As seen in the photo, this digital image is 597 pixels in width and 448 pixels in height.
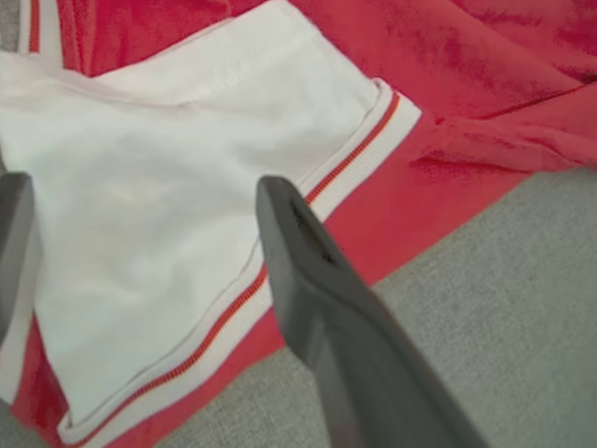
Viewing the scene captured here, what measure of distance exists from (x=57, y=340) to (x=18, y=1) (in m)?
0.104

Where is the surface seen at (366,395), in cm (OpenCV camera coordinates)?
(0.8, 2.0, 7.5)

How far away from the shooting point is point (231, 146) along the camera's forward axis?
15.8cm

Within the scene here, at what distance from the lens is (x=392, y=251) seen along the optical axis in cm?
22.6

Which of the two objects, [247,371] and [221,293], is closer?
[221,293]

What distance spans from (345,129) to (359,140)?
1.0 cm

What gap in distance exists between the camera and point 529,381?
293 mm

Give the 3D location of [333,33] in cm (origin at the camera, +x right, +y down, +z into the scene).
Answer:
(1.3, -6.7, 20.0)

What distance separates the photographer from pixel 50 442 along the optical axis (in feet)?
0.469

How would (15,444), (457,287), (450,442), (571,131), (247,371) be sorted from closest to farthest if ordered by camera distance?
(450,442) < (15,444) < (247,371) < (457,287) < (571,131)

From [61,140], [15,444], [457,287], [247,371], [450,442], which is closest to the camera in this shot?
[450,442]

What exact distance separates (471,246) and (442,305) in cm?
3.1

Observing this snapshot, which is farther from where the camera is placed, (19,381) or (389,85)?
(389,85)

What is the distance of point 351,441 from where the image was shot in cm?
7.5

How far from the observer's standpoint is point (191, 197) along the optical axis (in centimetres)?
15.5

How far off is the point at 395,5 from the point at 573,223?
0.162 meters

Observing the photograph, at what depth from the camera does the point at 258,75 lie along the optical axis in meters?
0.169

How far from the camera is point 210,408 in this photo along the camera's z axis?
18.5cm

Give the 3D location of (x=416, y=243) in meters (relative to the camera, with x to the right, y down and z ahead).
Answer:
(0.043, 0.007, 0.235)

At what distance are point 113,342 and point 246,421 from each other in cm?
6.8

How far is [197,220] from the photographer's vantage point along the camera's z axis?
16.1 centimetres

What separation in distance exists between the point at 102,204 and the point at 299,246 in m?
0.064

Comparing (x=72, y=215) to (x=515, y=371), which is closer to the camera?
(x=72, y=215)
